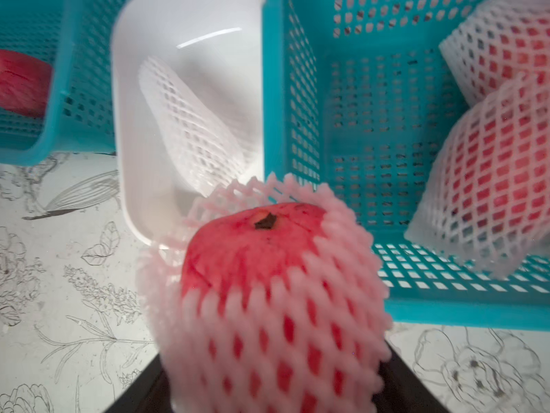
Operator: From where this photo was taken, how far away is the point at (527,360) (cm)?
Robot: 20.9 centimeters
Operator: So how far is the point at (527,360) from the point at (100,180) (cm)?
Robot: 49.9 centimeters
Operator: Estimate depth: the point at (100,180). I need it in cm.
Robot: 31.2 centimeters
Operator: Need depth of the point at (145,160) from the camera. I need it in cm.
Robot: 25.4 centimeters
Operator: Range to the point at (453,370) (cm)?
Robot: 22.0 centimeters
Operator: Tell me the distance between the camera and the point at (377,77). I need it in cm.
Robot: 24.3 centimeters
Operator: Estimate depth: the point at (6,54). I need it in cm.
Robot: 26.9 centimeters
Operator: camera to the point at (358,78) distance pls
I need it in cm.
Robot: 24.7 centimeters
